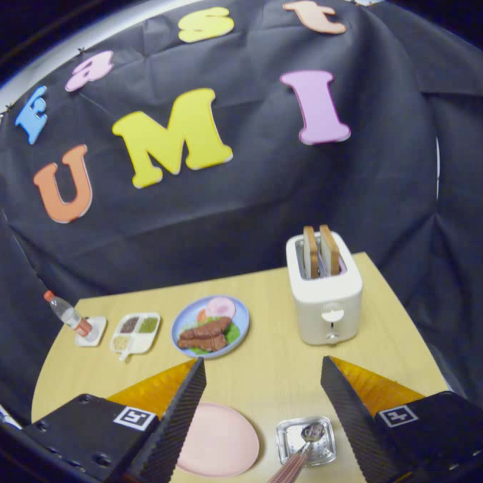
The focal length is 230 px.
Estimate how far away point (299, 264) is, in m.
0.44
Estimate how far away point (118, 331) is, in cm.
52.2
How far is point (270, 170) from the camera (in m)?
0.65
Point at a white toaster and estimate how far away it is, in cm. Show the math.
Location: (328, 296)
Edge pixels: (292, 294), (362, 280)
Size in the image = sqrt((362 - 292)^2 + (294 - 280)^2) = 71 px
Real size ≈ 11.5 cm
Depth = focal length * real size / size in the image = 230 * 11.5 / 71 = 37.3 cm
